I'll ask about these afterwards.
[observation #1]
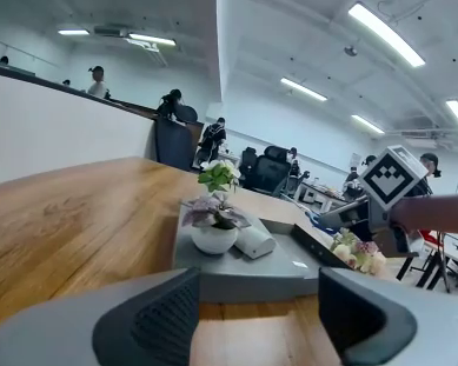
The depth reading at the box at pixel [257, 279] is 0.7 feet.
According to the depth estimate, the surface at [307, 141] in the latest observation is 16.7 feet from the camera.
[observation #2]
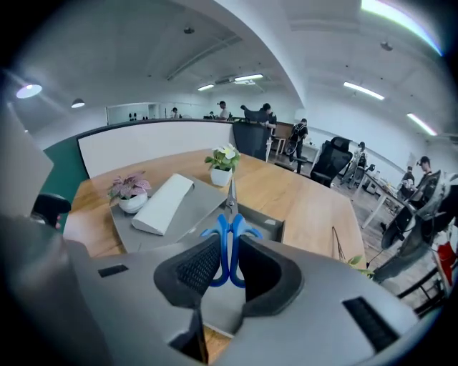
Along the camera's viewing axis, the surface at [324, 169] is 3.8 feet out.
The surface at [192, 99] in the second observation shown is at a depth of 16.2 feet.
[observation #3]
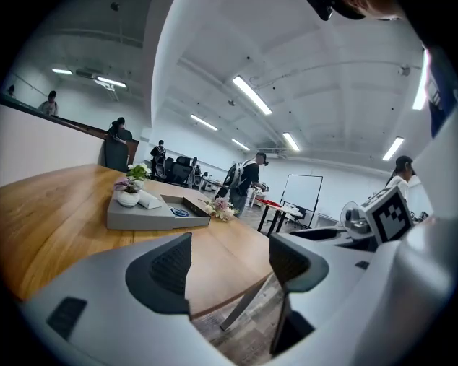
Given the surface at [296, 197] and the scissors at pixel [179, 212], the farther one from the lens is the surface at [296, 197].
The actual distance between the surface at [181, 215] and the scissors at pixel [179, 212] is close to 0.1 feet.
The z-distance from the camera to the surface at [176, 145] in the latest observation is 15.2 feet.
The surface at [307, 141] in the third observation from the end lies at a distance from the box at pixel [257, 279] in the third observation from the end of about 18.5 feet.
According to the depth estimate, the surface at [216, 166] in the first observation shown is 1.6 feet from the camera.
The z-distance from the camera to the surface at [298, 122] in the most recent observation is 10.5 feet.
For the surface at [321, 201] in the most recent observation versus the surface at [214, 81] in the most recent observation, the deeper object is the surface at [321, 201] in the most recent observation.
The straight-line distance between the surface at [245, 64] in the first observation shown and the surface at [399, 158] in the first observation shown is 17.5 feet.
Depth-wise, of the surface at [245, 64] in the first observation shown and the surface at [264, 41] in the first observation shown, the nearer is the surface at [264, 41] in the first observation shown.
